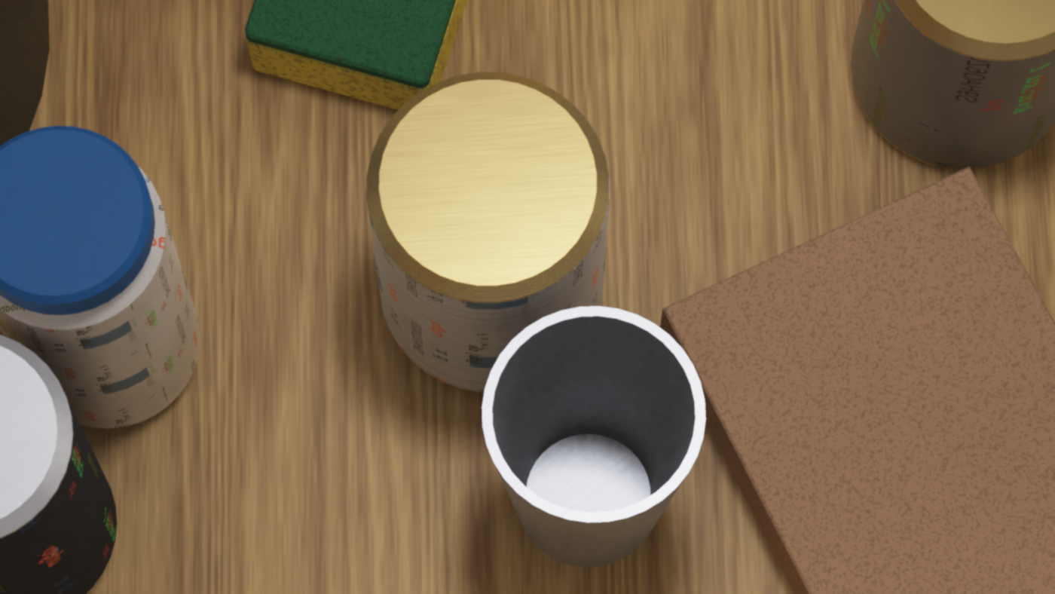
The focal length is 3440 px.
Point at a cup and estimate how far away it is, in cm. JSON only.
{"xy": [592, 430], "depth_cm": 112.5}
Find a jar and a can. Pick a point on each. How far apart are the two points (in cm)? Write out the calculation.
Jar: pixel (93, 275), depth ~ 100.2 cm
Can: pixel (484, 218), depth ~ 103.9 cm
Offset across the image ~ 11.5 cm
Depth offset = 103.9 - 100.2 = 3.7 cm
Total distance = sqrt(offset across the image**2 + depth offset**2) = sqrt(11.5**2 + 3.7**2) = 12.1 cm
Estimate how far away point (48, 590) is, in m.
1.08
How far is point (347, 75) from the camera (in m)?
1.15
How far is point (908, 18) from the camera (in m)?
1.06
